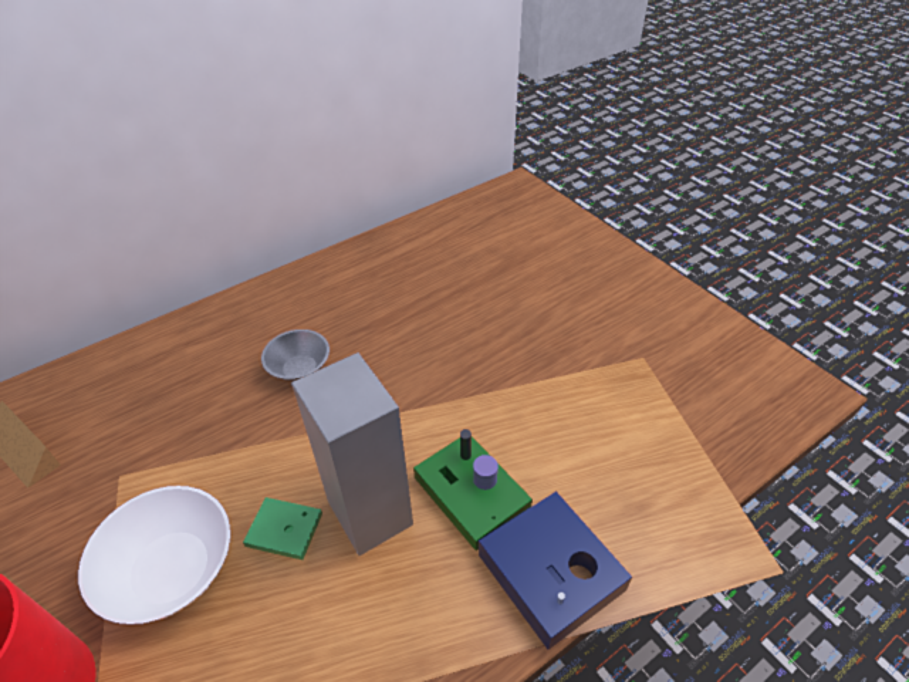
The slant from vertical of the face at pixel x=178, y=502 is 31 degrees.
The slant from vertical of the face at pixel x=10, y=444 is 47 degrees.
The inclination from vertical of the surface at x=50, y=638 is 0 degrees.
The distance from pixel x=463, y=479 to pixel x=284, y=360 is 0.291 m.
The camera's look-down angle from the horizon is 46 degrees.
